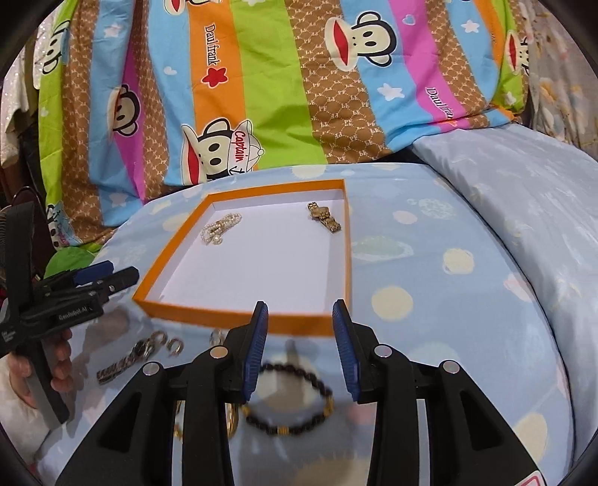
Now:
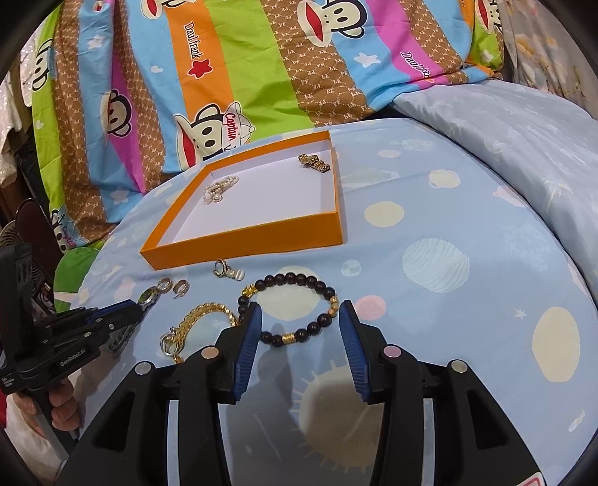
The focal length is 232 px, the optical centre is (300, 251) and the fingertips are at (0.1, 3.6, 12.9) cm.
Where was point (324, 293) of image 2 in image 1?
[321, 391]
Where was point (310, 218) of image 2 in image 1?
[317, 315]
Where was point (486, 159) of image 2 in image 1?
[503, 237]
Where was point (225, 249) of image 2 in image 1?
[223, 320]
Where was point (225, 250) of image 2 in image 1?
[223, 320]
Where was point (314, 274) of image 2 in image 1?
[314, 371]
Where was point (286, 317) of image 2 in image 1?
[282, 410]
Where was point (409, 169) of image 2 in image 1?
[425, 243]
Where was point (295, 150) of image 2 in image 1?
[304, 196]
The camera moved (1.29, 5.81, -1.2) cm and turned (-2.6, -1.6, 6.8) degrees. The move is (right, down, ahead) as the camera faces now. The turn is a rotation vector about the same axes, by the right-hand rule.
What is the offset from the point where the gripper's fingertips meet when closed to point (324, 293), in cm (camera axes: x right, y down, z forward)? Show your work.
Match in image 1: (321, 391)
Lens distortion: too large to triangulate
Estimated depth ≈ 14.9 cm
Right of the camera = (x - centre x) · depth / focal length = (324 - 300) · 14.9 / 232 = 1.5 cm
Down from the camera = (y - centre y) · depth / focal length = (293 - 251) · 14.9 / 232 = 2.7 cm
From the fingertips = (right, down, depth) - fingertips = (1.5, 2.7, 14.9) - (0.1, 3.6, 12.9) = (1.4, -0.9, 2.0) cm
Between the fingers? no
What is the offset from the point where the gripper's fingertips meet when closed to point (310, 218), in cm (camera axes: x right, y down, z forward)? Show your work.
Match in image 1: (317, 315)
Lens distortion: small
With the camera's turn undone = (317, 315) rotated by (2.6, 1.6, -6.8) degrees = (330, 301)
Shift in y = 301 - 218 = 83 px
Pixels from centre = 301 - 251 = 50 px
Depth = (focal length · move down - pixels from centre · move ahead) / shift = (232 · 5.81 - 50 · (-1.2)) / 83 = (1347.92 - (-60)) / 83 = 1407.92 / 83 = 17.0 cm
Right of the camera = (x - centre x) · depth / focal length = (310 - 300) · 17.0 / 232 = 0.7 cm
Down from the camera = (y - centre y) · depth / focal length = (218 - 251) · 17.0 / 232 = -2.4 cm
From the fingertips = (right, down, depth) - fingertips = (0.7, -2.4, 17.0) - (0.1, 3.6, 12.9) = (0.6, -6.0, 4.1) cm
Between the fingers? no
